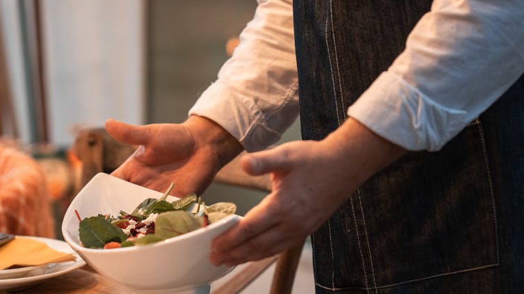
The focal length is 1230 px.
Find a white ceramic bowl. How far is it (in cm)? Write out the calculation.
Pixel: (152, 260)
Edges: (72, 202), (209, 283)
Apparent size = sqrt((209 - 72)^2 + (283 - 202)^2) = 159 px
True size ≈ 19.5 cm
Depth = focal length * true size / apparent size = 1230 * 19.5 / 159 = 150.8 cm
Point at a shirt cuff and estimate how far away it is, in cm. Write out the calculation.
Pixel: (406, 115)
Edges: (358, 99), (458, 132)
Apparent size = sqrt((458 - 358)^2 + (132 - 99)^2) = 105 px
True size ≈ 13.0 cm
Depth = focal length * true size / apparent size = 1230 * 13.0 / 105 = 152.3 cm
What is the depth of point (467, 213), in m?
1.680
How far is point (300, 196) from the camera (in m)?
1.493
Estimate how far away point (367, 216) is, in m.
1.726
